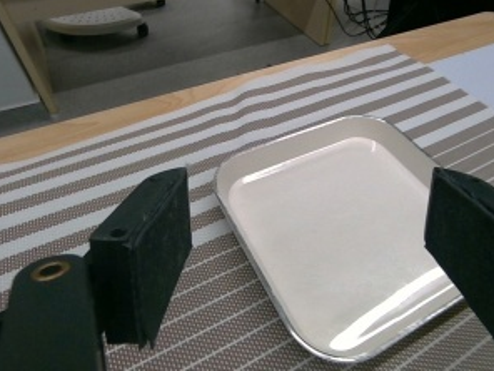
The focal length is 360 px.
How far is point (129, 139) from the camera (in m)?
0.297
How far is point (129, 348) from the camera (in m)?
0.184
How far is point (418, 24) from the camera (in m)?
1.384
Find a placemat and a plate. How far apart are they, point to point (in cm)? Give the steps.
Placemat: at (19, 214), depth ≈ 23.8 cm
Plate: at (322, 193), depth ≈ 25.8 cm
Difference across the image ≈ 20.4 cm
Depth difference = 25.8 - 23.8 = 2.0 cm
Distance = √(difference across the image² + depth difference²) = √(20.4² + 2.0²) = 20.5 cm
